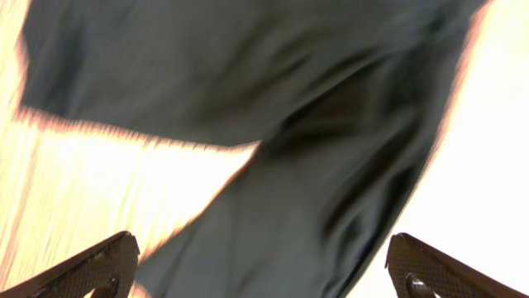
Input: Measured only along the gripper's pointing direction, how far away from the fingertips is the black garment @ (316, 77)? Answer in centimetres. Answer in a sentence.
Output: To be level with the black garment @ (316, 77), the gripper must still advance 13.7 centimetres.
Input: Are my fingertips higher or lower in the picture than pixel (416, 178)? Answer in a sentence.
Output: In the picture, the fingertips appear lower than pixel (416, 178).
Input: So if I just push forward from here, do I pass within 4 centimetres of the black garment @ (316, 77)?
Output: no
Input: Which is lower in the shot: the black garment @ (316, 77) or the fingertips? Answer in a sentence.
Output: In the shot, the fingertips appear lower than the black garment @ (316, 77).
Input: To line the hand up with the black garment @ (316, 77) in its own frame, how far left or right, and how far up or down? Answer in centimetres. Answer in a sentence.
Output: Move the gripper 4.1 centimetres to the right and 3.5 centimetres up.
